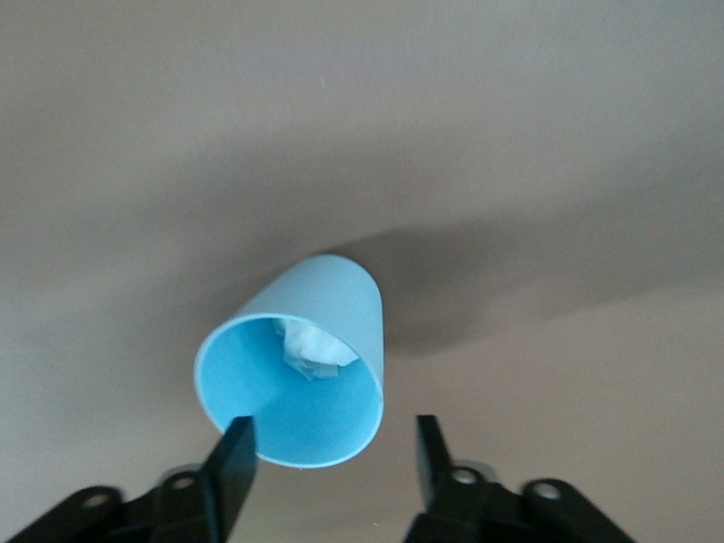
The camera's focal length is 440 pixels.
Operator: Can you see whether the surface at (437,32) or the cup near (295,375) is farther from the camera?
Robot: The cup near (295,375) sits farther back.
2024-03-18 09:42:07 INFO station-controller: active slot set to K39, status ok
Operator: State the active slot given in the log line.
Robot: The active slot is K39.
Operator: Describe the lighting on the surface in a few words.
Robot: Dim and soft, with blurry shadows
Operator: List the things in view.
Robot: Blue cup, crumpled white item, black gripper fingers, plain greyish surface
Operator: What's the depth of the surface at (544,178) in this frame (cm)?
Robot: It's 20.0 centimetres away.
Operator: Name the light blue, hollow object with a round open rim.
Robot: A cup
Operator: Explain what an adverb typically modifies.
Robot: An adverb typically modifies a verb, an adjective or another adverb.
